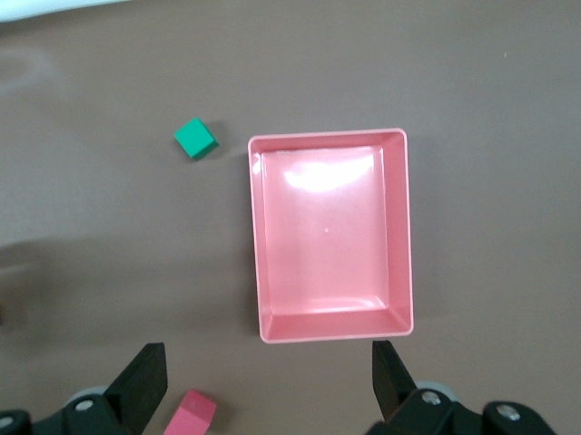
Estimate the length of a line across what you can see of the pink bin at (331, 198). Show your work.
True size ≈ 32.6 cm
Opposite edges: (326, 132), (338, 338)
Size in the image = sqrt((338 - 326)^2 + (338 - 132)^2) = 206 px
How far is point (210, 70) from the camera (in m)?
0.62
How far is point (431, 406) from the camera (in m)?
0.10
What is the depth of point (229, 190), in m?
0.63
